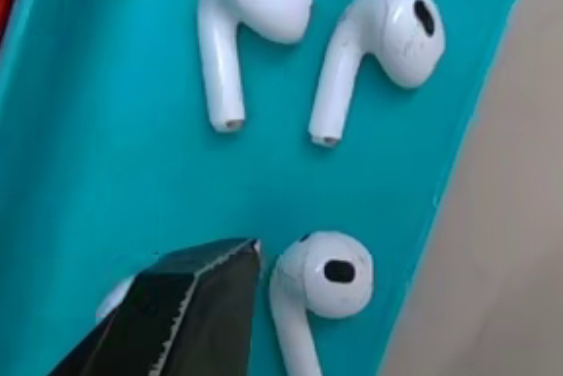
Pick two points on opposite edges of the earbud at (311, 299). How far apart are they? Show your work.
Actual span ≈ 2.4 cm
Opposite edges: (282, 350), (349, 237)
Apparent span = √((349 - 282)² + (350 - 237)²) = 131 px
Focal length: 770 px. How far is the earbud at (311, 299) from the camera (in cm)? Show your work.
Distance from the camera = focal length × actual span / apparent span = 770 × 2.4 / 131 = 14.1 cm
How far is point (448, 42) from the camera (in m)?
0.143
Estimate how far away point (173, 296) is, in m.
0.075
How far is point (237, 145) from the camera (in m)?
0.136
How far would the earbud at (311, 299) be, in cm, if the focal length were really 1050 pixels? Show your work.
Distance from the camera = focal length × actual span / apparent span = 1050 × 2.4 / 131 = 19.2 cm
